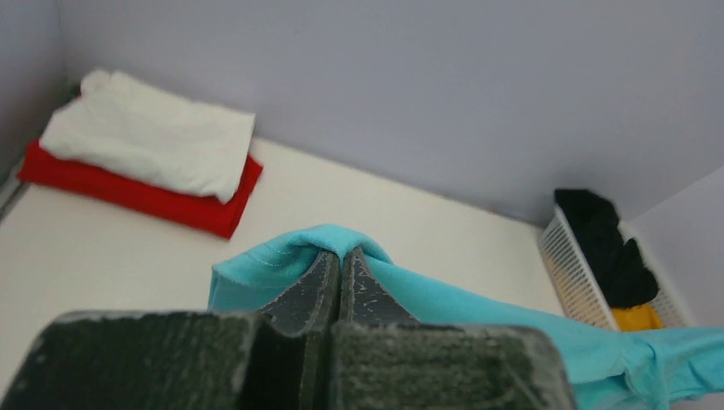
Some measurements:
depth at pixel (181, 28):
53.9 cm
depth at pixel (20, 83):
47.4 cm
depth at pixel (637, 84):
61.4 cm
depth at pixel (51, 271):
41.4 cm
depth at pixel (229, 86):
60.9 cm
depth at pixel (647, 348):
33.6 cm
